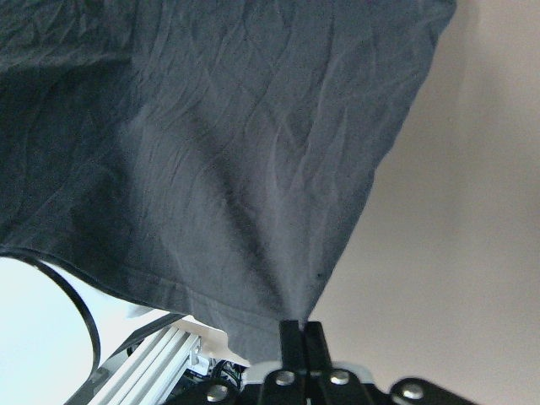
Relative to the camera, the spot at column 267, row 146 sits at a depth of 0.267 m.
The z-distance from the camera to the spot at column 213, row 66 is 0.293 m.
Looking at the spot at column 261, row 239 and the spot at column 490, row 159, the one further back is the spot at column 490, row 159.
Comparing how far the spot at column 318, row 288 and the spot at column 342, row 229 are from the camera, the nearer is the spot at column 318, row 288.
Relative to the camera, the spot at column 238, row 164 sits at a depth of 0.273 m.
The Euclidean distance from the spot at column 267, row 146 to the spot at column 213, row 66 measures 0.080 m.
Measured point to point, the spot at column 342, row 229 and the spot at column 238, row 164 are 0.086 m apart.
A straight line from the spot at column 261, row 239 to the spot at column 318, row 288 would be 0.078 m long.
